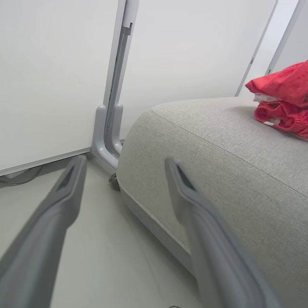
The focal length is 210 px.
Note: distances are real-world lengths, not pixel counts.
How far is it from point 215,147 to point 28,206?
20.24 inches

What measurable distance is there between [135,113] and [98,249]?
53.0 centimetres

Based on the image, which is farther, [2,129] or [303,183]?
[2,129]

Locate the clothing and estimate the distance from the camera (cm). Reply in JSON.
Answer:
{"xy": [300, 98], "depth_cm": 38.8}

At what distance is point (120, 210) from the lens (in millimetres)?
635

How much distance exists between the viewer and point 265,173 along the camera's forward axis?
338 mm

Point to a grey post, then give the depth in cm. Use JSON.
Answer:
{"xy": [116, 107], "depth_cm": 73.9}

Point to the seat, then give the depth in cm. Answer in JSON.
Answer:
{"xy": [266, 184], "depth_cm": 33.1}

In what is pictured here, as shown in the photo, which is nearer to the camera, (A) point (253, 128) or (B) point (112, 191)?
(A) point (253, 128)

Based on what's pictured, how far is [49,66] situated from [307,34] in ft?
4.46

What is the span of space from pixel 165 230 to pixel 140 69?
1.802ft

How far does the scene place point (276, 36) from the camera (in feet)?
4.18

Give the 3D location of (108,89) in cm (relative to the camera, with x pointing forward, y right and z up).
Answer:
(67.9, -15.3, 21.5)

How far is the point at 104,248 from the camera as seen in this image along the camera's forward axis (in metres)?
0.52

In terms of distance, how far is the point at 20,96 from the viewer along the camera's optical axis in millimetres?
475

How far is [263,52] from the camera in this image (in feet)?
4.41

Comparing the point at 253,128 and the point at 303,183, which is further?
the point at 253,128

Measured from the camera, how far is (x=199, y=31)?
33.93 inches

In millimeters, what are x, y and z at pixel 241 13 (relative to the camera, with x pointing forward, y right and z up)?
(1015, 421, 680)

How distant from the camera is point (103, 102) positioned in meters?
0.69
